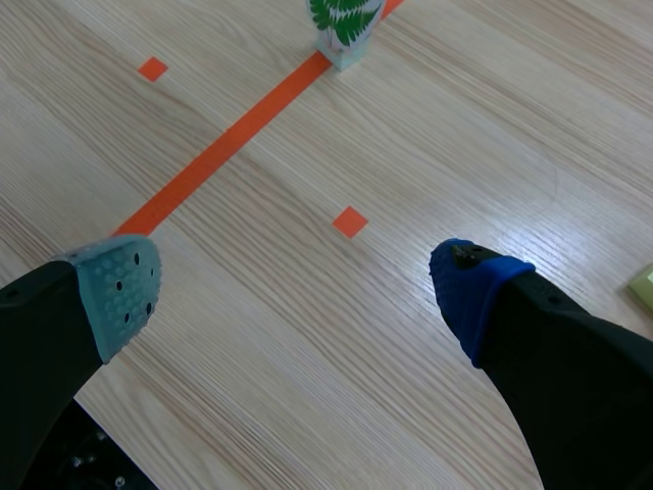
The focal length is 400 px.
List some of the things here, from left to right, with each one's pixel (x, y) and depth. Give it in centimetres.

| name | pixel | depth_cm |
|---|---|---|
| light green object | [118, 277] | 10.1 |
| light green object | [344, 28] | 30.6 |

